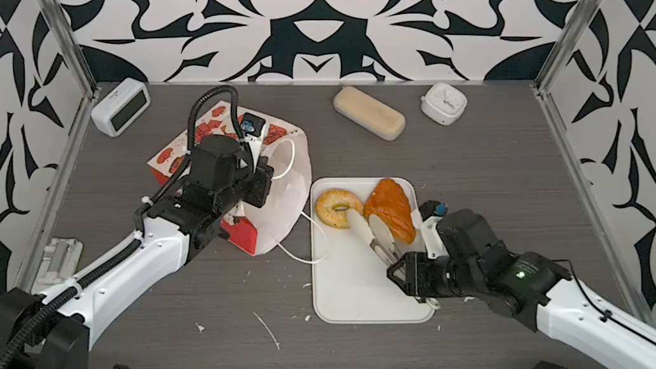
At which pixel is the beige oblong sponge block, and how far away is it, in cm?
(369, 113), 112.7 cm
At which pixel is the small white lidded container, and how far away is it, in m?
(442, 102), 1.153 m
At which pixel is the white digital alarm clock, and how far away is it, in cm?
(128, 103), 110.0 cm
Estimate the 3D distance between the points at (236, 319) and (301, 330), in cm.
11.8
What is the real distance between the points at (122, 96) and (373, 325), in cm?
72.7
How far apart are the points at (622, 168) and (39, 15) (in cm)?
128.7
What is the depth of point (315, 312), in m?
0.859
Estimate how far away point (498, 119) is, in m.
1.192
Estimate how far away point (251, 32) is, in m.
1.148
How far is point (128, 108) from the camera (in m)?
1.099
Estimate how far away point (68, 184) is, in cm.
107.5
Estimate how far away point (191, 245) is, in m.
0.614
